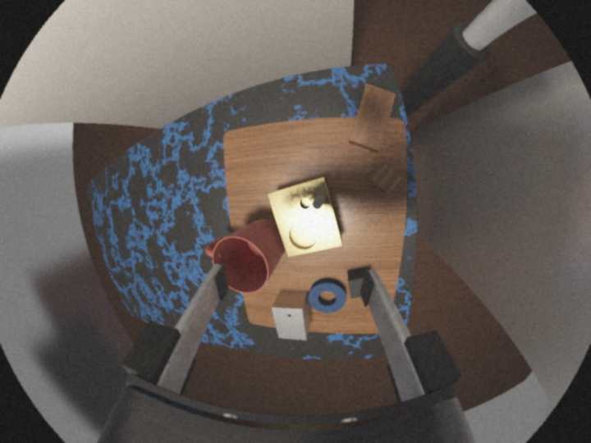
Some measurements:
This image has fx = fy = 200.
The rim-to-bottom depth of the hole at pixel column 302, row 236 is 1.3 centimetres.
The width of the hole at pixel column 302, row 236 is 4.1 centimetres.
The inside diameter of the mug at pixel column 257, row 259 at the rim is 7.9 centimetres.
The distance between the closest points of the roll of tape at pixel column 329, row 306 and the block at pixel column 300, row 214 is 6.9 centimetres.
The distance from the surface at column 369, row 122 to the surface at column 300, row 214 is 16.1 centimetres.
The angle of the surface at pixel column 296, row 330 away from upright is 90°.
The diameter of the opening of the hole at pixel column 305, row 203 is 1.5 centimetres.
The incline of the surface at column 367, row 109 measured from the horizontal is 0°.
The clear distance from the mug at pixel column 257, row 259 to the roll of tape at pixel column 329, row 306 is 7.5 centimetres.
